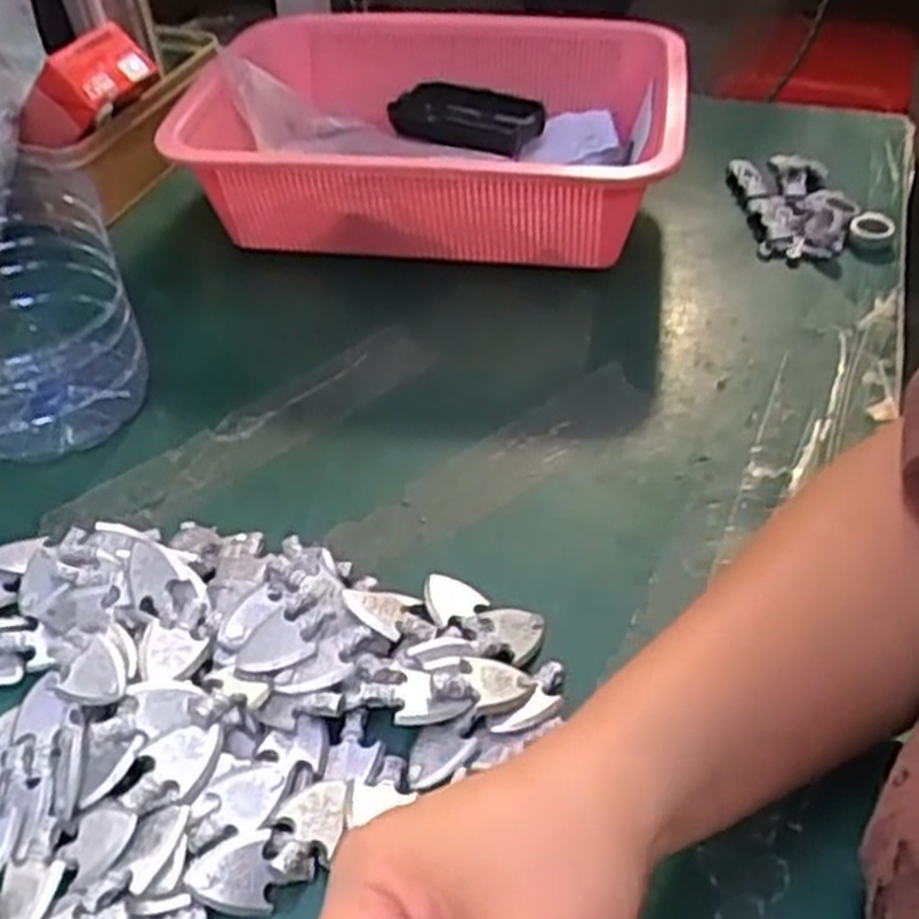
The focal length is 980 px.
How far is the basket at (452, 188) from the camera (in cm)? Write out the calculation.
Edges: (157, 128), (684, 155)
True size ≈ 35.3 cm
Apparent size = √((684 − 157)² + (155 − 128)²) = 528 px
Distance from the camera = focal length × true size ÷ apparent size = 980 × 35.3 ÷ 528 = 65.5 cm
